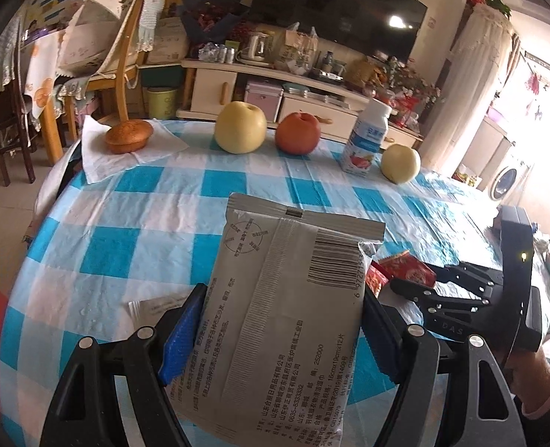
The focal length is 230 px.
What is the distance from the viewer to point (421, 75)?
1310 millimetres

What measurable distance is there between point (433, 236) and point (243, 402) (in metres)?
0.366

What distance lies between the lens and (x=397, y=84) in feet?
4.360

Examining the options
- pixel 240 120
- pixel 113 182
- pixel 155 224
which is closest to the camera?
pixel 155 224

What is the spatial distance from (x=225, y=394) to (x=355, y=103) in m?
1.626

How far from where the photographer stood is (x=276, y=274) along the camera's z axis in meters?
0.103

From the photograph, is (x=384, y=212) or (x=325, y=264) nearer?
(x=325, y=264)

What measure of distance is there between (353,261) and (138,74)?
1.608 metres

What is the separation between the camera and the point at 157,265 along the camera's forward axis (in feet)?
0.586

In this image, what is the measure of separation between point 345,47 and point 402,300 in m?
1.724

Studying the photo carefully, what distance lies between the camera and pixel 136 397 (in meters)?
0.041

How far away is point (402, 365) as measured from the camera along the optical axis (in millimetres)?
58

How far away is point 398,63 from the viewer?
1.228 meters

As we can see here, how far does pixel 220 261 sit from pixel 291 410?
0.078 meters

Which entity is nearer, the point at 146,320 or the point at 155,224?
the point at 146,320

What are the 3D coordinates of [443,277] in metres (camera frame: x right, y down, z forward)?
(0.191, 0.061, 0.204)

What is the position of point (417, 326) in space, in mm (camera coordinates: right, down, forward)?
(55, 40, 69)

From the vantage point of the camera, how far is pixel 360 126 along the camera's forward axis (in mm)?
329

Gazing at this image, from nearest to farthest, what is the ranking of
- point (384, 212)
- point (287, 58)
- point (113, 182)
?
point (113, 182), point (384, 212), point (287, 58)

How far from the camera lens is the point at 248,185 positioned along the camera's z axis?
11.25 inches

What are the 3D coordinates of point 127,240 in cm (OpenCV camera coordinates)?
(-14.2, 1.6, 18.6)

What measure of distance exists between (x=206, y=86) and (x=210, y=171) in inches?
45.61

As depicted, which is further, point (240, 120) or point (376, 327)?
point (240, 120)
